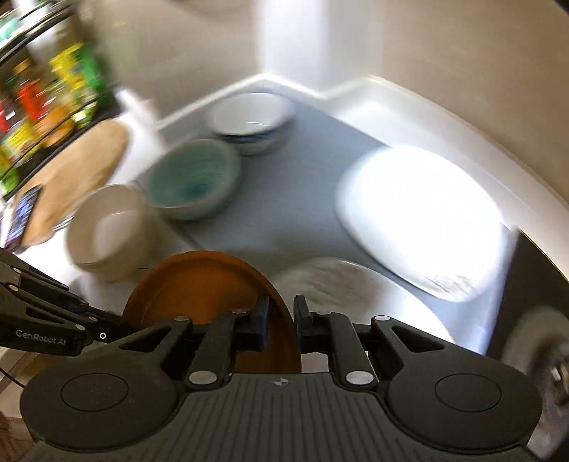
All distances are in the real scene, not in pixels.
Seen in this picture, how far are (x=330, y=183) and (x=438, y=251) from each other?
0.165 meters

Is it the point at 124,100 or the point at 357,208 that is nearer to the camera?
the point at 357,208

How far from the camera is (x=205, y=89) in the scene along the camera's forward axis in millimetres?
398

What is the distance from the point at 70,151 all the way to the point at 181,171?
38.8 cm

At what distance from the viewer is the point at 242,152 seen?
14.78 inches

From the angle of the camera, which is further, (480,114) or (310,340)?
(480,114)

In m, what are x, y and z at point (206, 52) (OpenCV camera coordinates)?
(-0.121, -0.302, 0.347)

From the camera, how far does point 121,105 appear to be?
52.3 centimetres

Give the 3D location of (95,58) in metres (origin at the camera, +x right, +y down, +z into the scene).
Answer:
(-0.433, -0.421, 0.400)

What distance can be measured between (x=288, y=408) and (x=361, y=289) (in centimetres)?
20.7

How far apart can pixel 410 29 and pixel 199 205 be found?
0.436m

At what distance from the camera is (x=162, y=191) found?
0.328 metres

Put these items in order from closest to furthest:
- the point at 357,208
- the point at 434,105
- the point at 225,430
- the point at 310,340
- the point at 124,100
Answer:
the point at 225,430, the point at 310,340, the point at 357,208, the point at 434,105, the point at 124,100

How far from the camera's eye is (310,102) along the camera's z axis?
410mm

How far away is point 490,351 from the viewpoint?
0.698ft

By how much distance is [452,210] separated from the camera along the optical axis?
0.989 feet

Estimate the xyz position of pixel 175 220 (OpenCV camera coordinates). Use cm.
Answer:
(-13.8, -2.3, 33.5)

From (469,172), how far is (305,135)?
0.282m

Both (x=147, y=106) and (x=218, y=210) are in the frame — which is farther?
(x=147, y=106)

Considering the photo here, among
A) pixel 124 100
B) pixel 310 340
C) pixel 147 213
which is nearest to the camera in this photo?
pixel 310 340

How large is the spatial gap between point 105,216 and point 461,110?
1.927 feet

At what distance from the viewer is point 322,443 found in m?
0.037

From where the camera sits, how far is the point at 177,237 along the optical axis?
1.053ft
